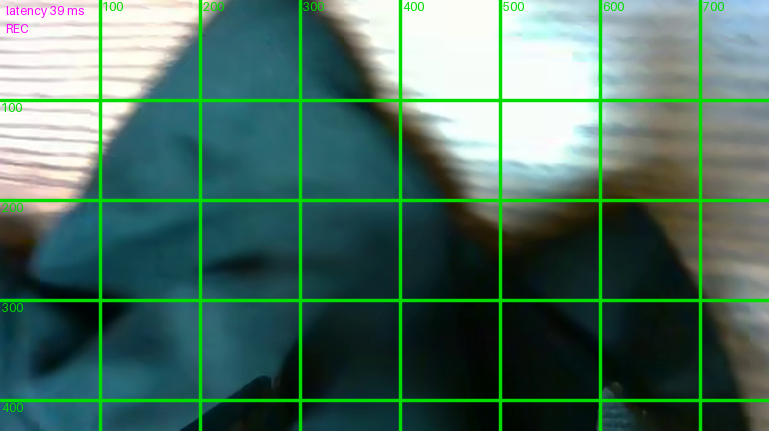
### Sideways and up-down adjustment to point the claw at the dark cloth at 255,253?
48 mm left, 8 mm up

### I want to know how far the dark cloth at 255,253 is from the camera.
133 mm

